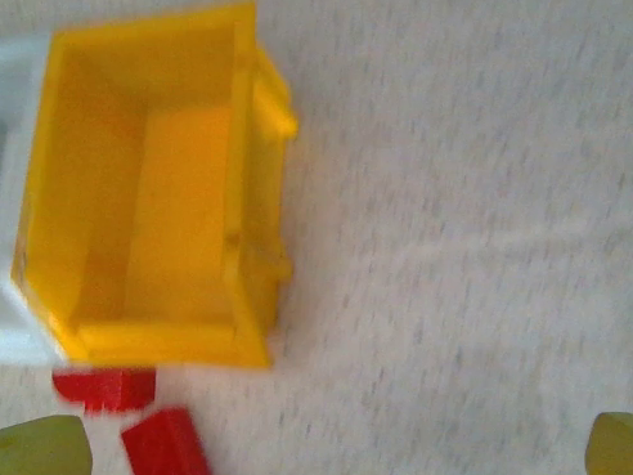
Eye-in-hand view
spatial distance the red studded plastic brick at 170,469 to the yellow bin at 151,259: 12.4 centimeters.
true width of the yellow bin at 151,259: 13.1 centimeters.
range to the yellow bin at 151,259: 31.4 centimeters.
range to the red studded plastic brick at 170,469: 26.1 centimeters.
